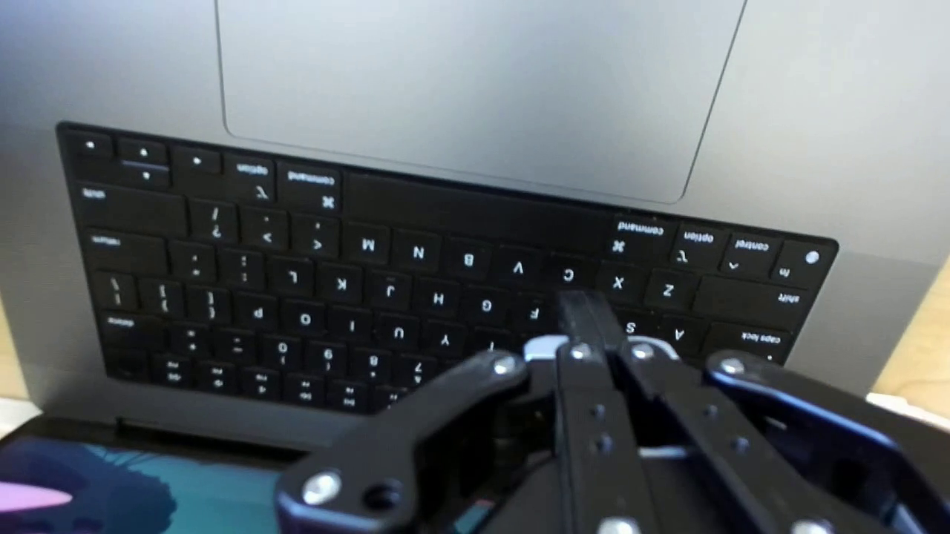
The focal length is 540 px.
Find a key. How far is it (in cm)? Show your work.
Pixel: (390, 291)
Opposite edges: (368, 288), (410, 294)
Apparent span = √((410 - 368)² + (294 - 288)²) = 42 px
Real span ≈ 1.7 cm
Depth = focal length · real span / apparent span = 540 · 1.7 / 42 = 21.9 cm
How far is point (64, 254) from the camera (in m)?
0.212
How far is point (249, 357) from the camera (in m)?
0.231
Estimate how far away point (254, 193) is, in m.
0.198
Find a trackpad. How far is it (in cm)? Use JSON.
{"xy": [476, 97], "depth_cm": 17.9}
